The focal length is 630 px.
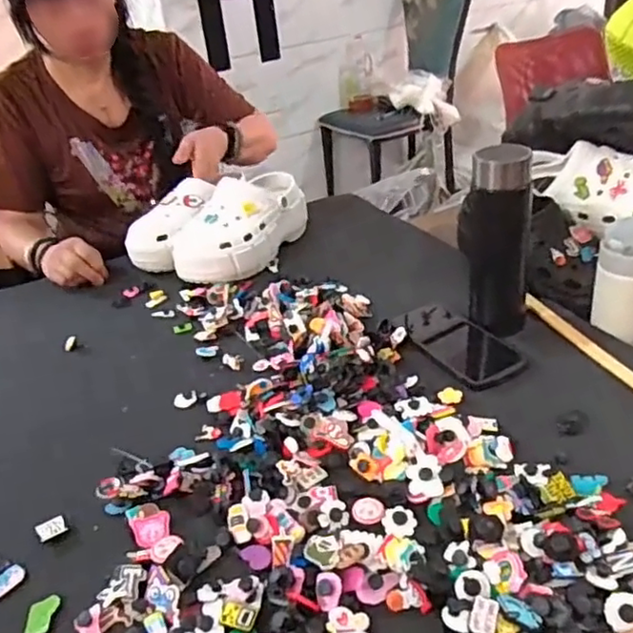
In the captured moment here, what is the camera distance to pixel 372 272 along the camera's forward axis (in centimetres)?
91.0

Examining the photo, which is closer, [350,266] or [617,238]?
[617,238]

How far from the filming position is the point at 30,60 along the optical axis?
1.08 metres

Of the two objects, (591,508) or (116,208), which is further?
(116,208)

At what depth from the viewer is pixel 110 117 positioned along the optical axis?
1140 millimetres

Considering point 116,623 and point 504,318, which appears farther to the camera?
point 504,318

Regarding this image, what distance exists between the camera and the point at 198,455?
0.59 m

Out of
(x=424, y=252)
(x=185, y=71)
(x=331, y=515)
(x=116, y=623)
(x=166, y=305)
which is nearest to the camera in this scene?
(x=116, y=623)

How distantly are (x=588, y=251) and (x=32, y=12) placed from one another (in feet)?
2.92

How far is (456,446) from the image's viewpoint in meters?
0.55

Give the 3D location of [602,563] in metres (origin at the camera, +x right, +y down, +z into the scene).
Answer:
(0.204, 0.177, 0.450)

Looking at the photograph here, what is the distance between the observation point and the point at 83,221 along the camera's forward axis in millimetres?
1198

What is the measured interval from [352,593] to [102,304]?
1.932 feet

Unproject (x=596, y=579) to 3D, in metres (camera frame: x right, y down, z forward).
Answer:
(0.196, 0.184, 0.441)

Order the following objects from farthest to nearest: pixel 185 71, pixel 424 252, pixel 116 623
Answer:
pixel 185 71, pixel 424 252, pixel 116 623

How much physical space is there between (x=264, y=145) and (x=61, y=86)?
37.0cm

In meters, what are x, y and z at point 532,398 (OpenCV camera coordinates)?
(0.221, 0.083, 0.644)

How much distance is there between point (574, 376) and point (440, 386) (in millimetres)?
137

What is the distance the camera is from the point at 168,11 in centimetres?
248.4

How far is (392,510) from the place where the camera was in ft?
1.69

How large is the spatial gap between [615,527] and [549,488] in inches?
2.17

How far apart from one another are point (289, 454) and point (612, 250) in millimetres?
408

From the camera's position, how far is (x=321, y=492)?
1.767 ft
